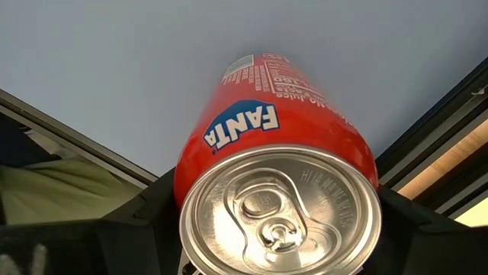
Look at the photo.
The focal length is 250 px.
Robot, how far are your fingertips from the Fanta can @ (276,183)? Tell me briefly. Something like 45 mm.
